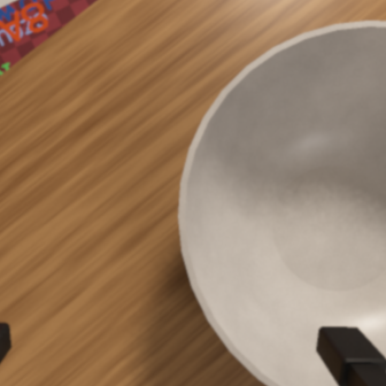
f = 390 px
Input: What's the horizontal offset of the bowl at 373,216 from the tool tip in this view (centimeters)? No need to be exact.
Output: Right 12 centimeters.
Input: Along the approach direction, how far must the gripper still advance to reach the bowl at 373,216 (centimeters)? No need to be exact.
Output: 14 centimeters.
